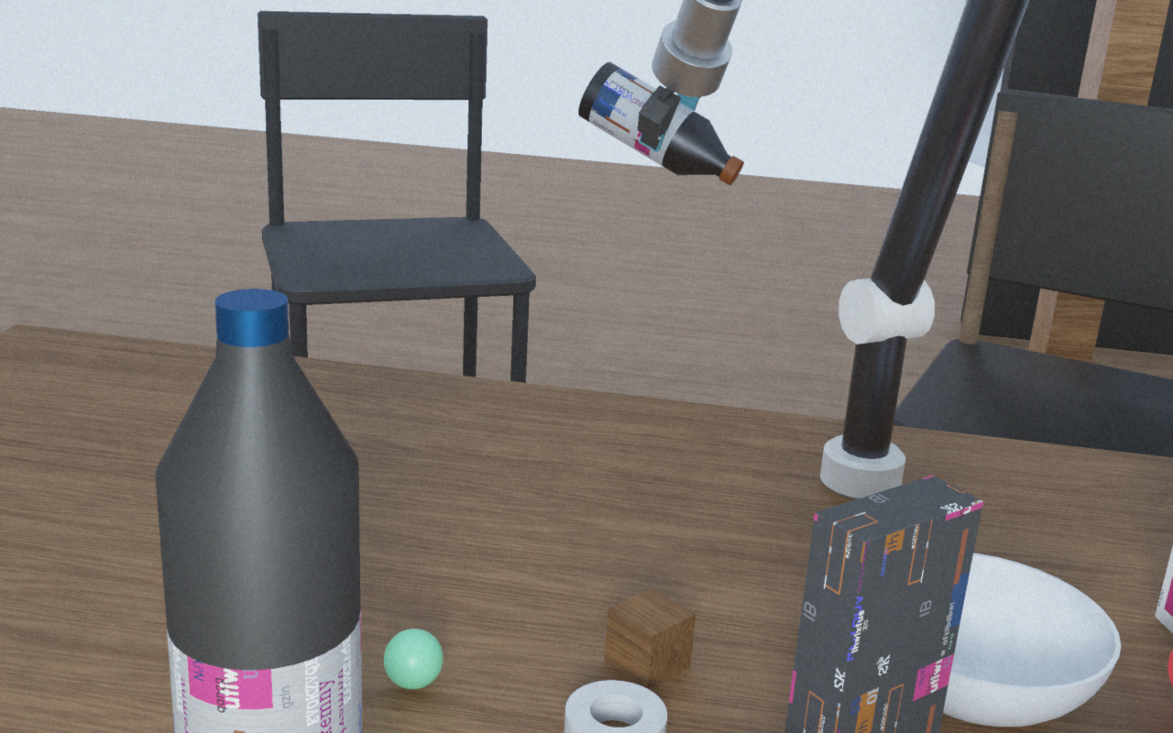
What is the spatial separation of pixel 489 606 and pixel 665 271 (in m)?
2.978

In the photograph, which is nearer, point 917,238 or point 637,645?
point 637,645

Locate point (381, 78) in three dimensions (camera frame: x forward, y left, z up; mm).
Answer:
(2353, 382, 538)

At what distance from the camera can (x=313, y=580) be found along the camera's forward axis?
549mm

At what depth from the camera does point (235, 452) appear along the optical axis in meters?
0.526

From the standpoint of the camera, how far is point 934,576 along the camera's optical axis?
0.689m

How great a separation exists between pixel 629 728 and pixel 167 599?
30.0 cm

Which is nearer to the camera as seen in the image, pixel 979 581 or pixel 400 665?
pixel 400 665

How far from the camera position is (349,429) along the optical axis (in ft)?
3.796

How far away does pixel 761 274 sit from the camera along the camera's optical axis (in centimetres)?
384.9

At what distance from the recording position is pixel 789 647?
0.866m

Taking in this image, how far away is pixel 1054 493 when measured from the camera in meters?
1.114

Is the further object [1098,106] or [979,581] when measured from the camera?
[1098,106]

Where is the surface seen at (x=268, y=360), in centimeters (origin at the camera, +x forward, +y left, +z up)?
(53.2, 13.4, 0.3)

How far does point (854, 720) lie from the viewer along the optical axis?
69.1 cm

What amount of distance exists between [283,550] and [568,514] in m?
0.508

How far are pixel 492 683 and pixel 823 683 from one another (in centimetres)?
22.8
